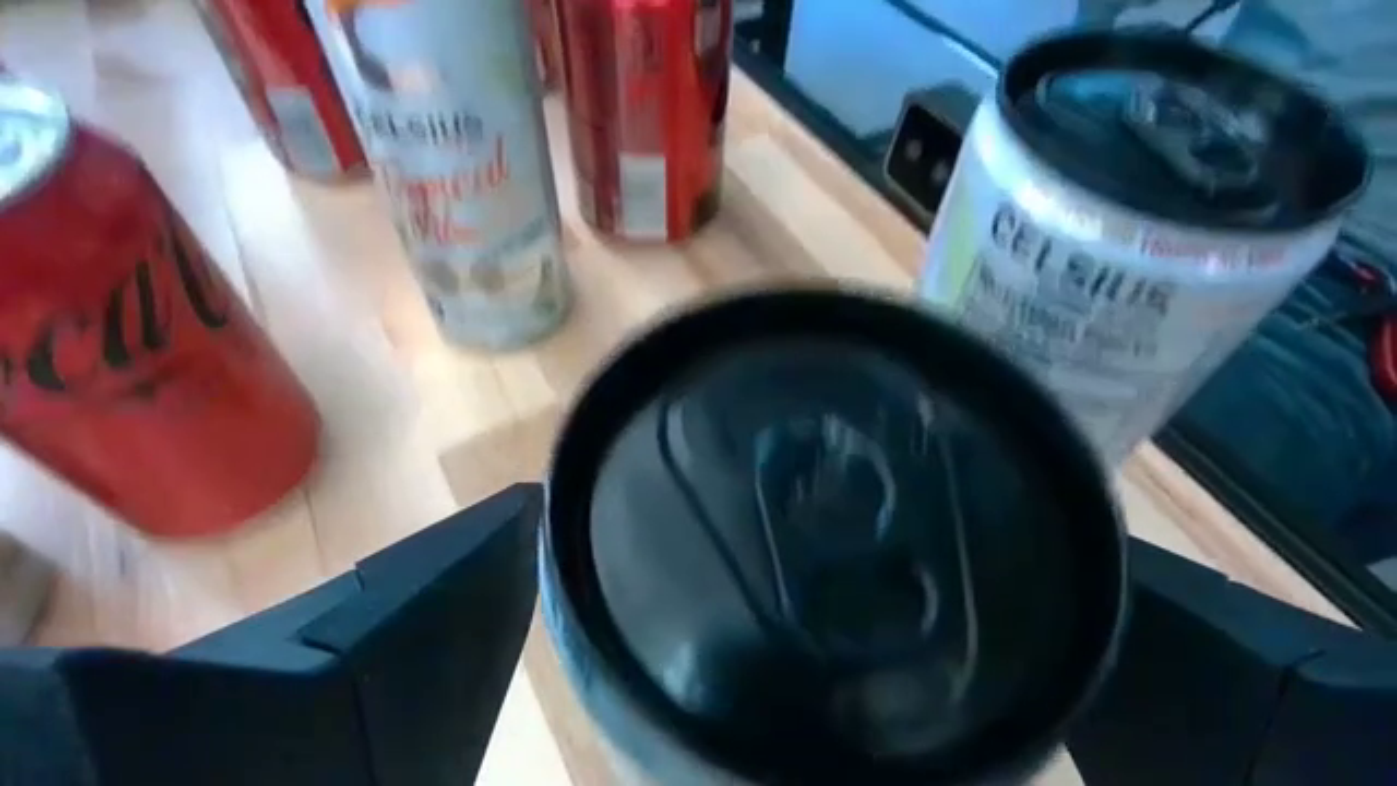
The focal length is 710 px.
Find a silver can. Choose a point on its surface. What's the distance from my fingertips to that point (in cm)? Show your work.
Where the fingertips would meet: at (771, 522), depth ≈ 11.0 cm
Silver can: at (1162, 175), depth ≈ 10.2 cm
Forward = object depth - fingertip depth = 10.2 - 11.0 = -0.8 cm
Right of the fingertips ≈ 5.6 cm
Down from the fingertips ≈ -5.2 cm
Straight-line distance = √(forward² + right² + down²) = √((-0.8)² + 5.6² + (-5.2)²) = 7.7 cm
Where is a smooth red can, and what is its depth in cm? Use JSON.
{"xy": [265, 31], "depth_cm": 27.8}
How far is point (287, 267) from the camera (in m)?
0.298
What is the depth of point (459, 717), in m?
0.078
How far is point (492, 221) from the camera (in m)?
0.225
